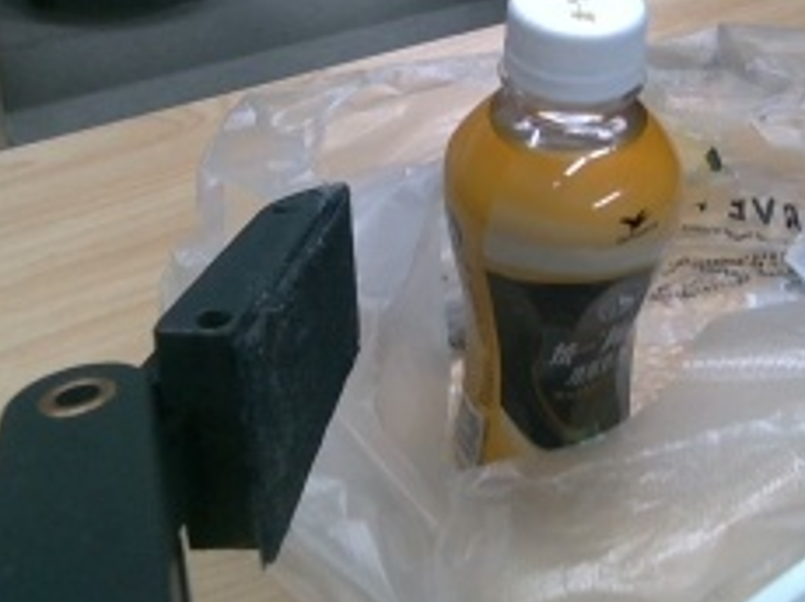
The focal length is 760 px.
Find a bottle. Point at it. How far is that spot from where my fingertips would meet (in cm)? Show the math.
Where the fingertips would meet: at (576, 243), depth ~ 11.4 cm
Bottle: at (558, 155), depth ~ 16.4 cm
Ahead = object depth - fingertip depth = 16.4 - 11.4 = 5.0 cm
Right of the fingertips ~ 0.0 cm
Down from the fingertips ~ -1.5 cm
Total distance = sqrt(ahead**2 + right**2 + down**2) = sqrt(5.0**2 + 0.0**2 + (-1.5)**2) = 5.2 cm
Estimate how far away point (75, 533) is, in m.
0.050
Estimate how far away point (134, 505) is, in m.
0.053
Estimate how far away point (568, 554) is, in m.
0.151
